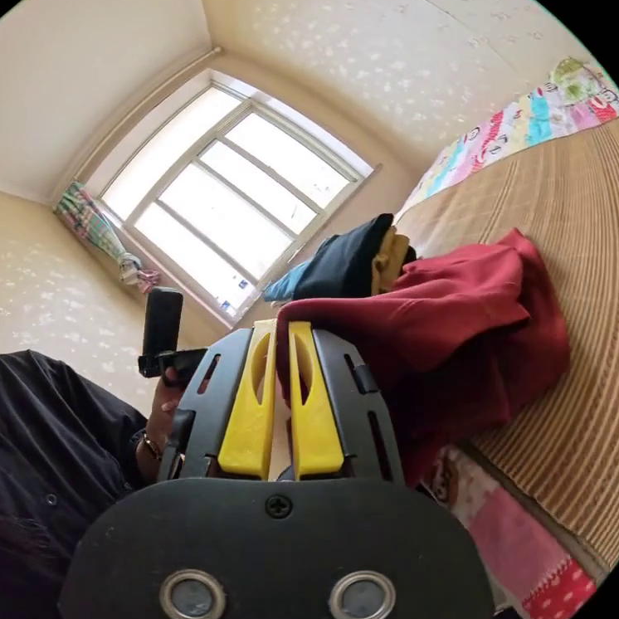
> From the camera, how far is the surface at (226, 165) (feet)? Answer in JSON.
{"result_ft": 6.5}
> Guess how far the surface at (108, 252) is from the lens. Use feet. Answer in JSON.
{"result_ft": 5.2}
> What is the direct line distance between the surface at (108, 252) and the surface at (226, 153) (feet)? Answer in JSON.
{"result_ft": 4.9}
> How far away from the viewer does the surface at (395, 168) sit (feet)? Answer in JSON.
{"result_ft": 6.0}
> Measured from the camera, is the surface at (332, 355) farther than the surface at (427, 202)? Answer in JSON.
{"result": false}
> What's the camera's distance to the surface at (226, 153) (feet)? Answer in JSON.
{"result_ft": 6.5}
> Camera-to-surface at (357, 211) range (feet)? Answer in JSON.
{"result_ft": 6.1}
